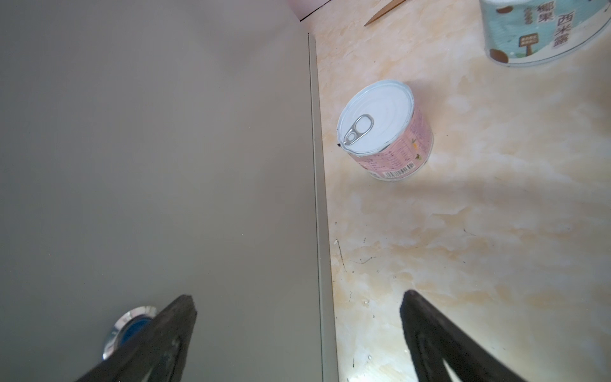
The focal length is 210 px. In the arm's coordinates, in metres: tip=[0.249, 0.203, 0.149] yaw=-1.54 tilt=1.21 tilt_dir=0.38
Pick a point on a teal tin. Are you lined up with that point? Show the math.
Teal tin: pixel (535, 31)
Going straight down, the gripper lands at: (404, 318)
Gap right in the picture ≈ 0.160 m
Gap up in the picture ≈ 0.165 m
Picture right, in the arm's axes = (cos(yaw), sin(yaw)) = (cos(-1.54), sin(-1.54)) = (0.031, -1.000)
Picture up, in the arm's axes = (-sin(yaw), cos(yaw)) = (1.000, 0.031)
Move = gap right * picture right + gap up * picture up = 0.160 * (0.031, -1.000) + 0.165 * (1.000, 0.031) = (0.170, -0.155) m
New position = tip + move = (0.249, 0.203) + (0.170, -0.155) = (0.419, 0.048) m
Distance to move = sqrt(0.170^2 + (-0.155)^2) = 0.230 m
Lined up (within 0.02 m)? 0.230 >= 0.02, so no
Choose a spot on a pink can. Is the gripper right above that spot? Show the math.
Pink can: pixel (385, 134)
Going straight down, the gripper lands at: (404, 318)
Gap right in the picture ≈ 0.043 m (as if seen from straight overhead; perspective puts the point's pixel left of the landing spot)
Gap up in the picture ≈ 0.125 m
Picture right, in the arm's axes = (cos(yaw), sin(yaw)) = (cos(-1.54), sin(-1.54)) = (0.031, -1.000)
Picture up, in the arm's axes = (-sin(yaw), cos(yaw)) = (1.000, 0.031)
Move = gap right * picture right + gap up * picture up = 0.043 * (0.031, -1.000) + 0.125 * (1.000, 0.031) = (0.126, -0.039) m
New position = tip + move = (0.249, 0.203) + (0.126, -0.039) = (0.375, 0.164) m
Distance to move = sqrt(0.126^2 + (-0.039)^2) = 0.132 m
Lined up (within 0.02 m)? 0.132 >= 0.02, so no
